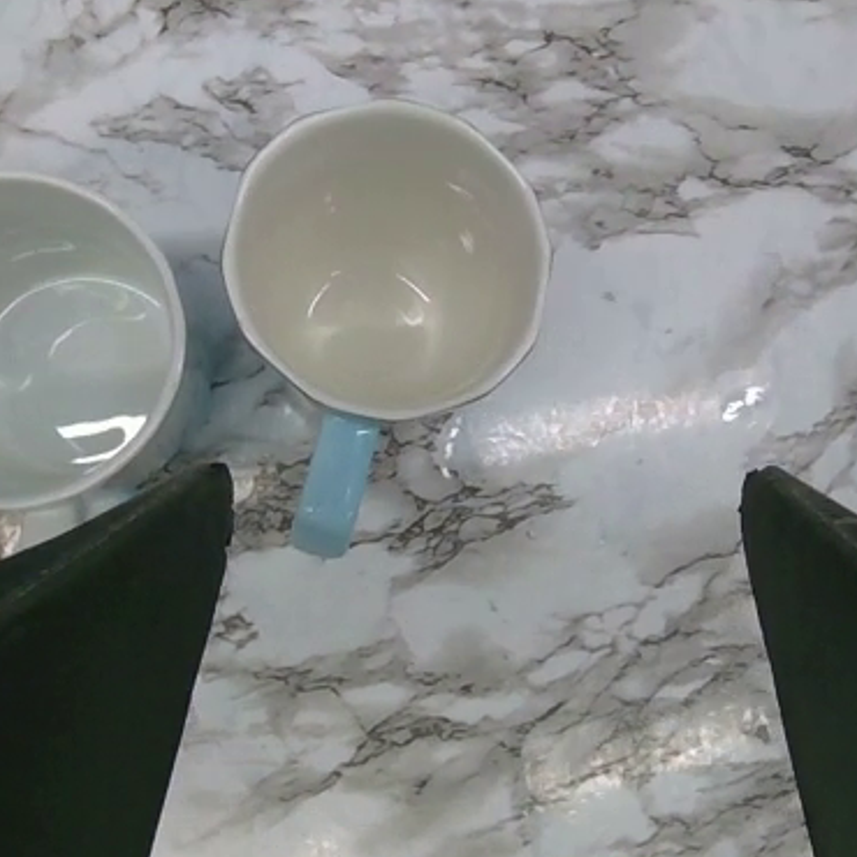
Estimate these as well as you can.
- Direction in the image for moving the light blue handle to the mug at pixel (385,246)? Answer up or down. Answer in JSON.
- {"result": "up"}
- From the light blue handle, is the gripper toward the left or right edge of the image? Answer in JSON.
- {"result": "right"}
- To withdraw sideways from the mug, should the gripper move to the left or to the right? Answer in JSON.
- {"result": "right"}
